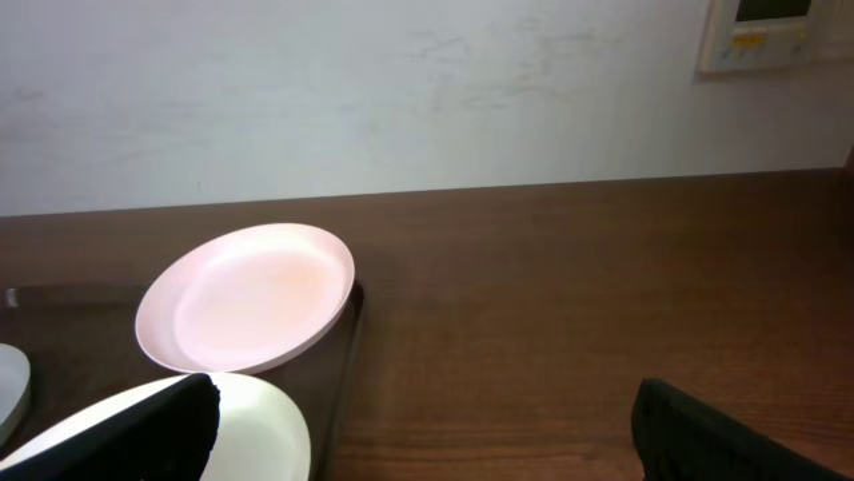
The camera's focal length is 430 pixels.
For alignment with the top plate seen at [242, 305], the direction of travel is left.
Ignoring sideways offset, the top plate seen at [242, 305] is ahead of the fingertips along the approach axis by 10.3 inches.
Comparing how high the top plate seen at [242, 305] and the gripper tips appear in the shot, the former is higher.
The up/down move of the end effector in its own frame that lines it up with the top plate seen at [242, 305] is 5.9 inches down.
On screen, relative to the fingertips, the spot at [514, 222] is higher.
